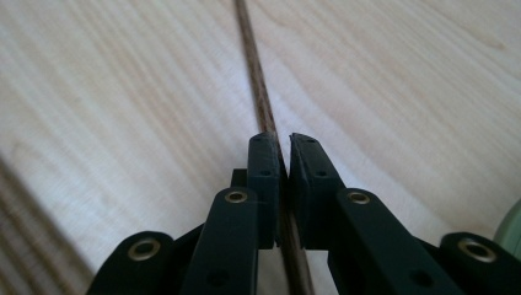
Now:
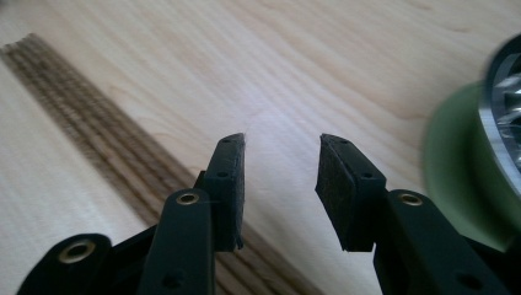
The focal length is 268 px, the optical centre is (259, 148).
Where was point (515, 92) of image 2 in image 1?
out of view
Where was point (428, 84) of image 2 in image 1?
[497, 172]
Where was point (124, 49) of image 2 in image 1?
[48, 76]
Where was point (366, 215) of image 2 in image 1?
on the gripper
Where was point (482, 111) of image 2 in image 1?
out of view
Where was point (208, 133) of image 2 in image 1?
hidden
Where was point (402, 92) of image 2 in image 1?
[460, 184]
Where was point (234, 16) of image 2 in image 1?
[225, 33]
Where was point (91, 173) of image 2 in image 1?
out of view
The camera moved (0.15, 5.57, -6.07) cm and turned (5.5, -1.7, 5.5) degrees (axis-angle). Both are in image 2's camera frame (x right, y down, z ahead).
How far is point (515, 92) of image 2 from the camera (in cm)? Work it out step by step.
In image 1: out of view, so can't triangulate
Depth by eye ≈ 11.5 cm
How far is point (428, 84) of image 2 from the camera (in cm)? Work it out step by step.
In image 1: (497, 172)
Lens distortion: small
Without the rotation = (497, 172) rotated by (-5.5, 1.7, -5.5) degrees = (516, 175)
Shift in y = 175 - 84 = 91 px
Pixels from centre = 175 - 148 = 27 px
Depth = (focal length × move down - pixels from centre × move ahead) / shift = (268 × 5.57 - 27 × (-6.07)) / 91 = (1492.76 - (-163.89)) / 91 = 1656.65 / 91 = 18.2 cm
